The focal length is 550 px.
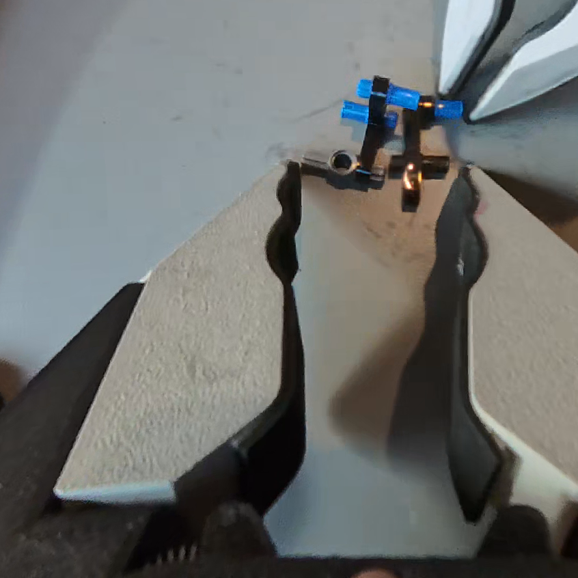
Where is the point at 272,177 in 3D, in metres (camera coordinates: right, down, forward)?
(-0.003, -0.026, 0.124)

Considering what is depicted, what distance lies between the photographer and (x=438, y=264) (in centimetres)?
14.7

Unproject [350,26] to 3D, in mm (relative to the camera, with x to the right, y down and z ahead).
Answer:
(19, -78, 154)

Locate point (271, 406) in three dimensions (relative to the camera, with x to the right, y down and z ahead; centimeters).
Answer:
(-0.1, 1.5, 7.6)

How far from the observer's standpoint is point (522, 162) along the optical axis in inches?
5.68

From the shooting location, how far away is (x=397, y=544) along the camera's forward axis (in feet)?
0.475

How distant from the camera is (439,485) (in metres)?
0.144

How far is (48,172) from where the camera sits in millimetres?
166

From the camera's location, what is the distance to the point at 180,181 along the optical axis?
160mm

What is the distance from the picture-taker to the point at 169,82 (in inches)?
6.38

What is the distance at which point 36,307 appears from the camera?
0.537 feet

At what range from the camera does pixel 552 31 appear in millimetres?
113
